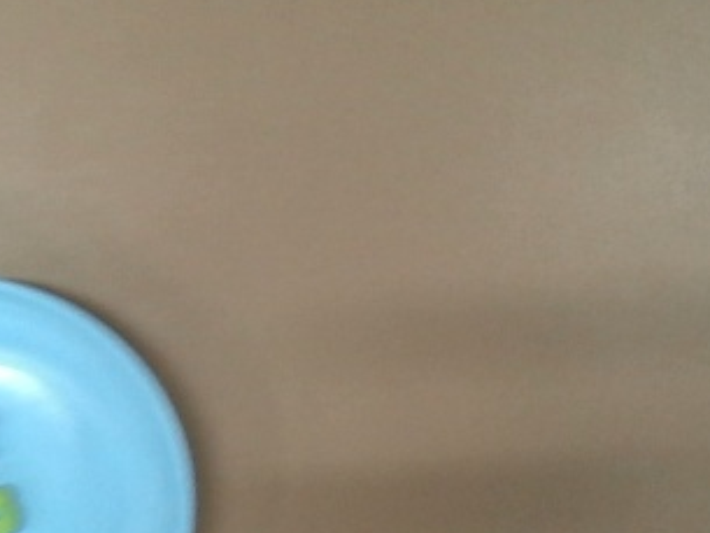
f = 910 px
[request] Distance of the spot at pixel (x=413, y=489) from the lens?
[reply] Approximately 41.9 centimetres.
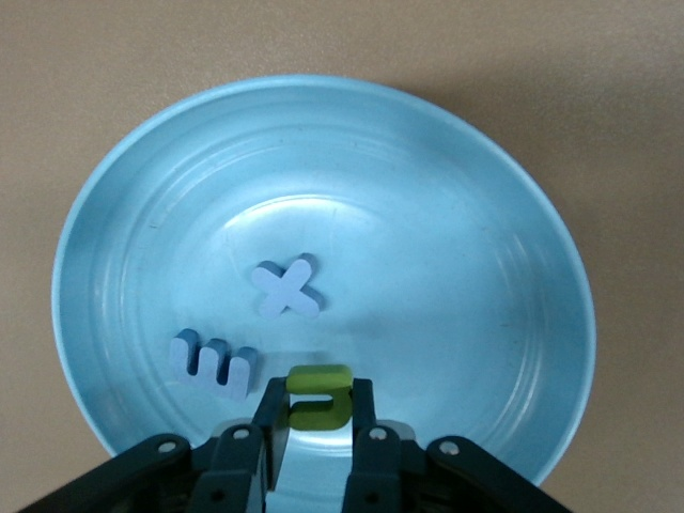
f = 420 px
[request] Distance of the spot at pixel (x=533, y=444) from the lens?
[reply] Approximately 15.7 centimetres.
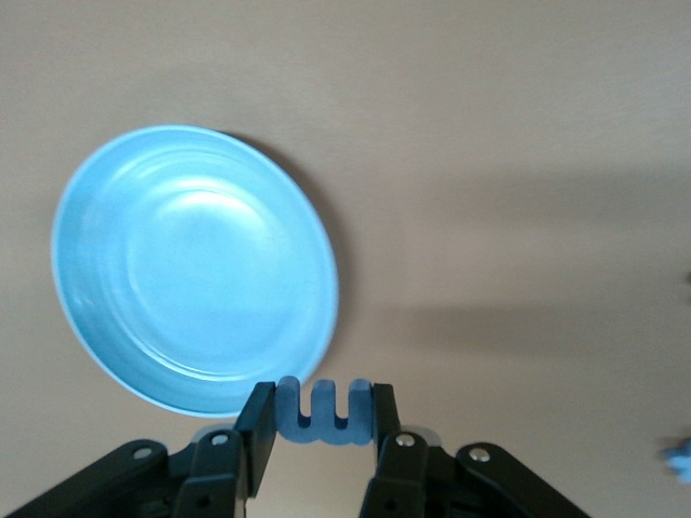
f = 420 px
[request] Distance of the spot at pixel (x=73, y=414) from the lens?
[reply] Approximately 35.0 centimetres.
